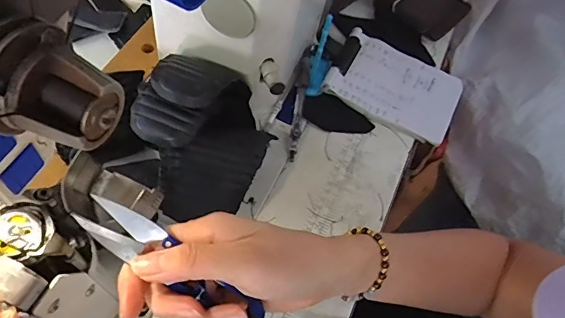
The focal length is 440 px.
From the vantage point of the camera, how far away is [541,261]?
35.6 centimetres

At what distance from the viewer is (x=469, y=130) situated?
59.0 centimetres

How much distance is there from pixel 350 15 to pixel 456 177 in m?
0.270

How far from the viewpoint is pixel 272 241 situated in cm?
23.9

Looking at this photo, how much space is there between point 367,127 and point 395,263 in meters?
0.193

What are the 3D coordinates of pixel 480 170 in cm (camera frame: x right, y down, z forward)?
(26.7, 1.5, 59.3)

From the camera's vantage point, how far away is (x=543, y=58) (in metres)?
0.563

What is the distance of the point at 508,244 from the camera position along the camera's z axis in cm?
37.5

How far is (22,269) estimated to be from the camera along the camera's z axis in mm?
207

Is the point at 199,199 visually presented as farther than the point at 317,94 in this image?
No

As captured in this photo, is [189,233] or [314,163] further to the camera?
[314,163]

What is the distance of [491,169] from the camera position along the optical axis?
0.580 metres

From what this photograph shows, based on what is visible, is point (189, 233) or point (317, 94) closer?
point (189, 233)

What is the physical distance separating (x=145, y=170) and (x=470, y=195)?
44.0 cm

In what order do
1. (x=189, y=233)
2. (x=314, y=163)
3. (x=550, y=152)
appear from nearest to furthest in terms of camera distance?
(x=189, y=233), (x=314, y=163), (x=550, y=152)

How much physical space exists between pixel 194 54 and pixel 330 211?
204 millimetres

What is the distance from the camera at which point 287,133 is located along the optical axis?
47.3 centimetres

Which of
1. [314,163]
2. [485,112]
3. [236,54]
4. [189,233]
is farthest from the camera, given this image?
[485,112]

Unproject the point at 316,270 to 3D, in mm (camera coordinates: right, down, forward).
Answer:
(19, 62, 246)

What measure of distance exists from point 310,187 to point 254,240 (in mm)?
213

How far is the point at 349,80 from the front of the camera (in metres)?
0.498

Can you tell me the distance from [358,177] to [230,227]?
236 mm

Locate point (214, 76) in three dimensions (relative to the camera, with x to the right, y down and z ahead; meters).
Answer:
(-0.060, -0.073, 0.385)
